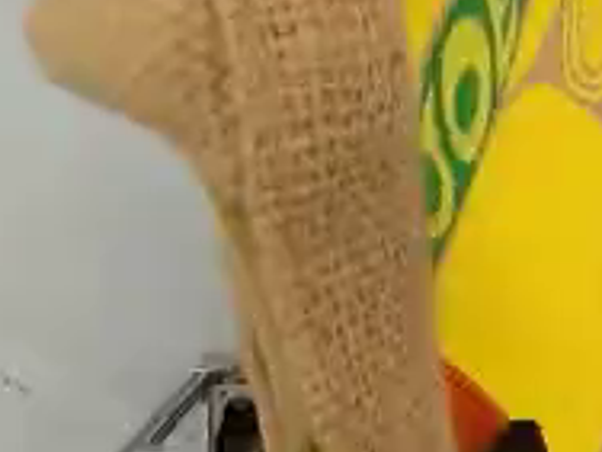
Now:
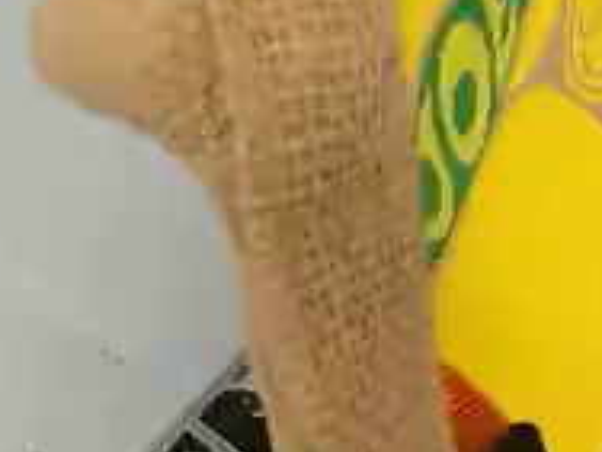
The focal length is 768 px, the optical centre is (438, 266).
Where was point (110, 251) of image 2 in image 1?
[11, 260]
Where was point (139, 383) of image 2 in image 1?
[50, 419]
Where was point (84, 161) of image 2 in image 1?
out of view
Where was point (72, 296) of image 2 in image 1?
out of view
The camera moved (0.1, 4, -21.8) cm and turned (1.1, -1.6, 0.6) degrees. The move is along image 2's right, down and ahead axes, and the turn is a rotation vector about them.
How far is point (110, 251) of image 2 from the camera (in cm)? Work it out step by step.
Same point in image 1: (11, 260)
Lens distortion: small
Without the rotation = (11, 260) rotated by (-1.1, 1.6, -0.6) degrees = (39, 279)
Disparity in x = 39 − 110 = -71 px
Pixels from centre = 39 − 438 = -399 px
Depth = (focal length × move right − pixels from centre × move ahead) / disparity = (768 × 0.1 − (-399) × (-21.8)) / (-71) = (76.8 − 8698.2) / (-71) = -8621.4 / (-71) = 121.4 cm
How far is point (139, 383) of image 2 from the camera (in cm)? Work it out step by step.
Same point in image 1: (50, 419)
Lens distortion: small
Without the rotation = (50, 419) rotated by (-1.1, 1.6, -0.6) degrees = (77, 436)
Disparity in x = 77 − 139 = -62 px
Pixels from centre = 77 − 438 = -361 px
Depth = (focal length × move right − pixels from centre × move ahead) / disparity = (768 × 0.1 − (-361) × (-21.8)) / (-62) = (76.8 − 7869.8) / (-62) = -7793 / (-62) = 125.7 cm
